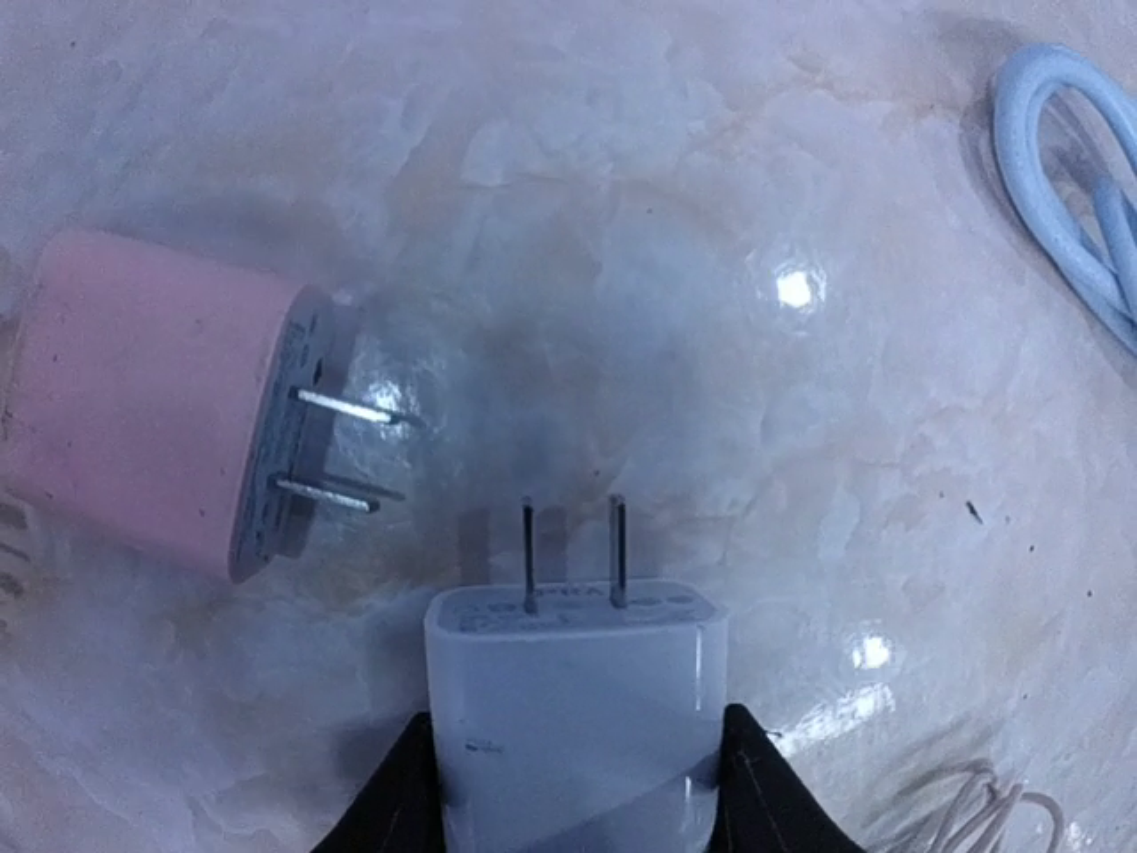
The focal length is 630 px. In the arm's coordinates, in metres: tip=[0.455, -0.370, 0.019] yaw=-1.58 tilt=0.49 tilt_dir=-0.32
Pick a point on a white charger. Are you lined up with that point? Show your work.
White charger: pixel (578, 693)
Where the gripper would land: (578, 738)
Offset right in the picture ~ -0.003 m
Offset up in the picture ~ 0.016 m
Picture right, in the arm's axes = (cos(yaw), sin(yaw)) = (cos(-1.58), sin(-1.58)) = (-0.009, -1.000)
Picture up, in the arm's axes = (-sin(yaw), cos(yaw)) = (1.000, -0.009)
Move = offset right * picture right + offset up * picture up = -0.003 * (-0.009, -1.000) + 0.016 * (1.000, -0.009) = (0.016, 0.003) m
New position = tip + move = (0.455, -0.370) + (0.016, 0.003) = (0.471, -0.367) m
Distance to move = sqrt(0.016**2 + 0.003**2) = 0.016 m
Lined up (within 0.02 m)? 0.016 < 0.02, so yes
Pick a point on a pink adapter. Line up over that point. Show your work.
Pink adapter: pixel (167, 368)
Where the gripper would land: (578, 738)
Offset right in the picture ~ -0.054 m
Offset up in the picture ~ 0.059 m
Picture right, in the arm's axes = (cos(yaw), sin(yaw)) = (cos(-1.58), sin(-1.58)) = (-0.009, -1.000)
Picture up, in the arm's axes = (-sin(yaw), cos(yaw)) = (1.000, -0.009)
Move = offset right * picture right + offset up * picture up = -0.054 * (-0.009, -1.000) + 0.059 * (1.000, -0.009) = (0.059, 0.053) m
New position = tip + move = (0.455, -0.370) + (0.059, 0.053) = (0.514, -0.317) m
Distance to move = sqrt(0.059**2 + 0.053**2) = 0.079 m
Lined up before the move (within 0.02 m)? 0.079 >= 0.02, so no
